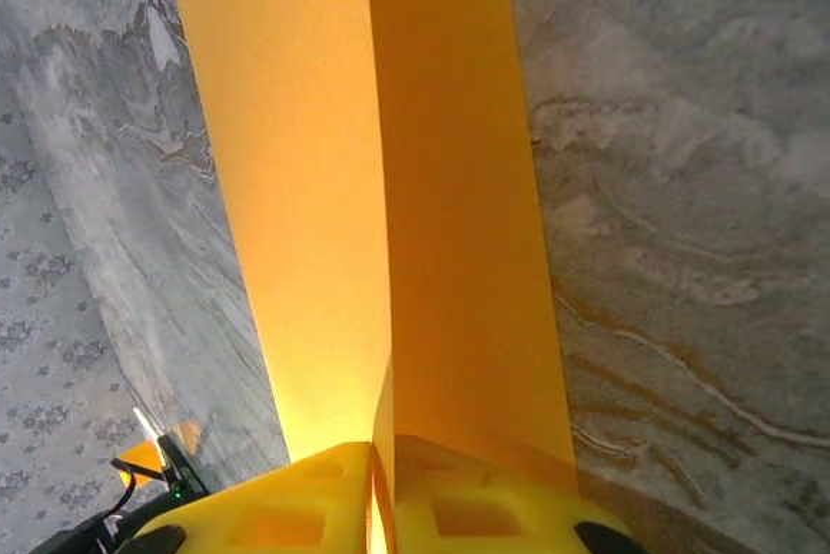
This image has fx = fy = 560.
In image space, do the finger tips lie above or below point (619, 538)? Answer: above
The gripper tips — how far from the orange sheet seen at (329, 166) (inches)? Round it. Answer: 2 inches
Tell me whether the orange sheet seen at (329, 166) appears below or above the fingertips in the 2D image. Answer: above
